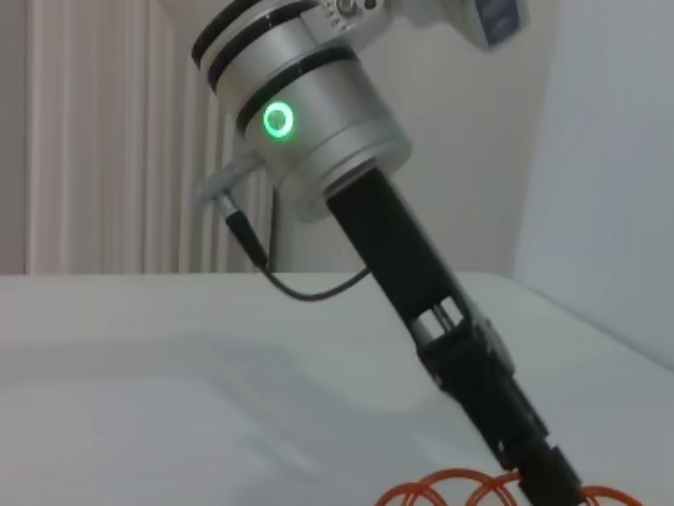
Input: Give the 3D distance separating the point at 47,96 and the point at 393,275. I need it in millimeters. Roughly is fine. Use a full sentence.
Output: Measured in 3D, the distance from the point at 47,96 to the point at 393,275 is 1446 millimeters.
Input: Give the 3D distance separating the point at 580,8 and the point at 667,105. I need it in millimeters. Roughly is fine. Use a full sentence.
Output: Measured in 3D, the distance from the point at 580,8 to the point at 667,105 is 130 millimeters.
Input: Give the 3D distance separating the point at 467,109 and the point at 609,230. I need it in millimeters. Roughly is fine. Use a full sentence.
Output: Measured in 3D, the distance from the point at 467,109 to the point at 609,230 is 523 millimeters.
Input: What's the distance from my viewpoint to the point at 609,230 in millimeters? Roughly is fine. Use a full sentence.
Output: Relative to the camera, the point at 609,230 sits at a depth of 764 millimeters.
